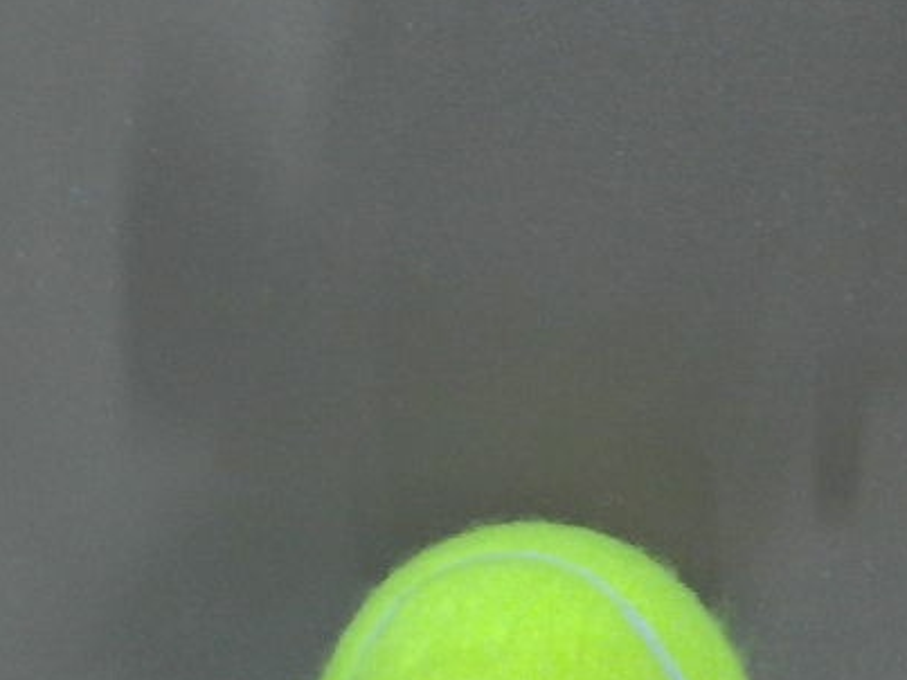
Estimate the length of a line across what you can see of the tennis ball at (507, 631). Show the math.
Real size ≈ 5.8 cm
Edges: (345, 631), (723, 631)
Size in the image = 723 - 345 = 378 px
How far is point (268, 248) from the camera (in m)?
0.190
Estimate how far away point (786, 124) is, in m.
0.186
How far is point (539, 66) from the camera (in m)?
0.186
